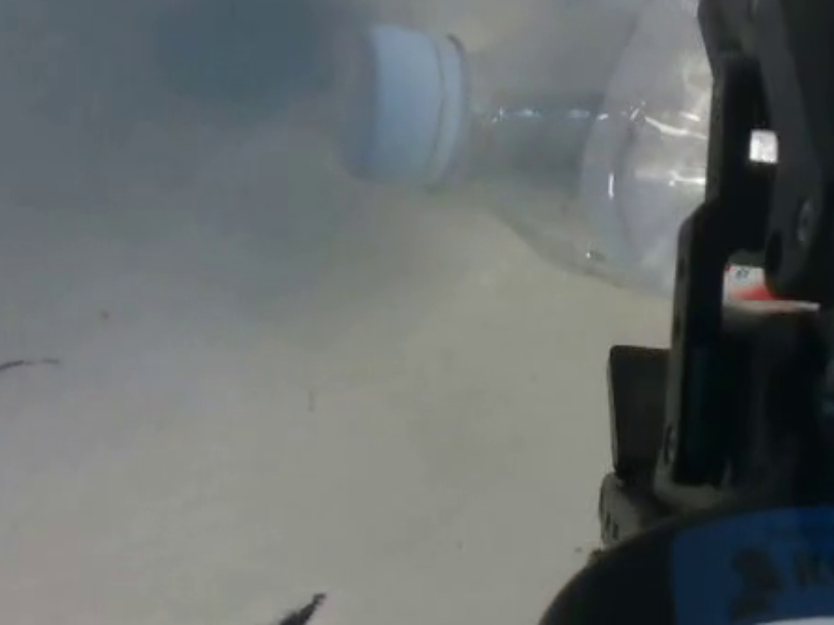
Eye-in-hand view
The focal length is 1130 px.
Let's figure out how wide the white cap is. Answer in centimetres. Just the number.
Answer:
2.4
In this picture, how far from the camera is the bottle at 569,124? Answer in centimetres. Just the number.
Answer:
23.7
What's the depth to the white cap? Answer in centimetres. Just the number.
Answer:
22.7
